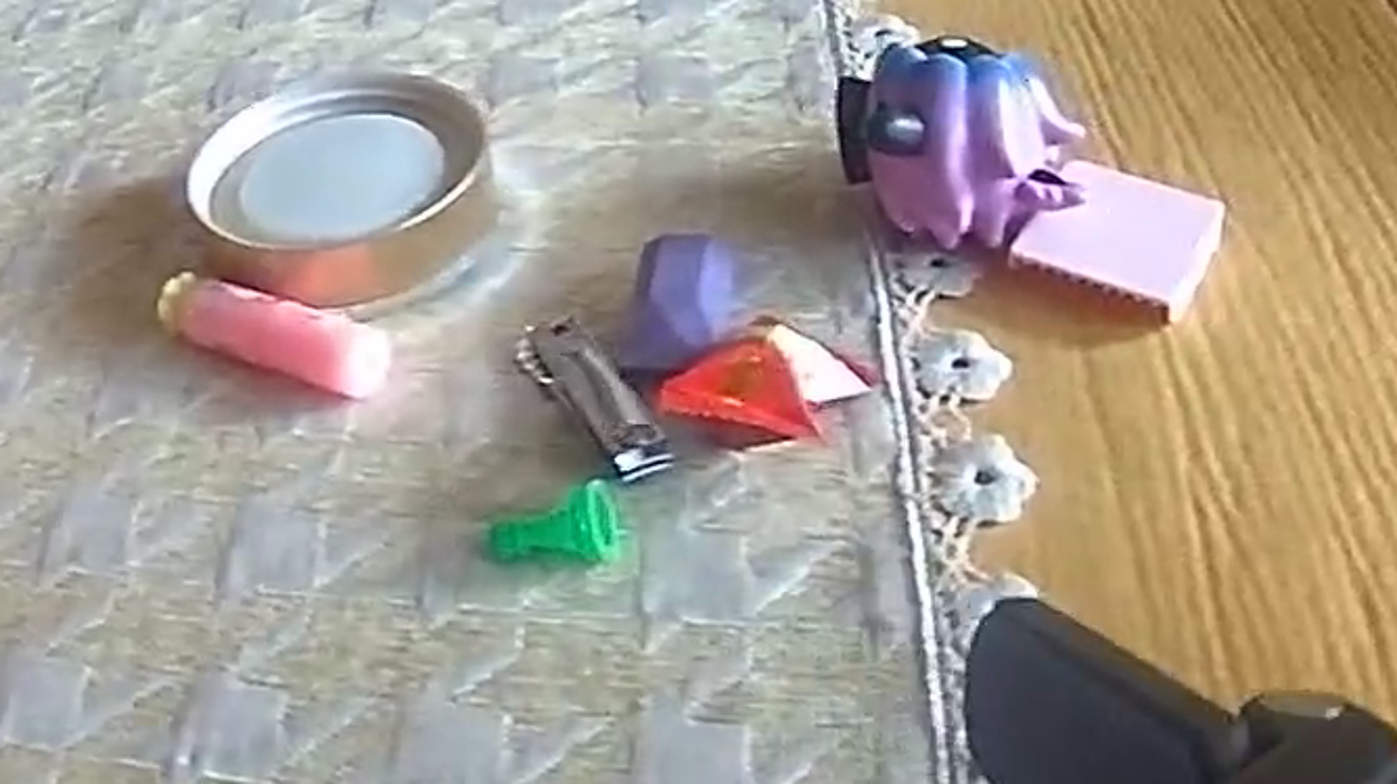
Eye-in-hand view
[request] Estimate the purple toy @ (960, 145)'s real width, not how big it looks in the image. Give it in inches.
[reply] 1.9 in
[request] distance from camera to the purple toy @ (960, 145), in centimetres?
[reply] Looks like 32.9 cm.
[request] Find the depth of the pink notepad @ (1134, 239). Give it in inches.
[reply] About 13.2 in from the camera.
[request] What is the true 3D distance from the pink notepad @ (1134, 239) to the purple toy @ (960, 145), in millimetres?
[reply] It's about 50 mm.
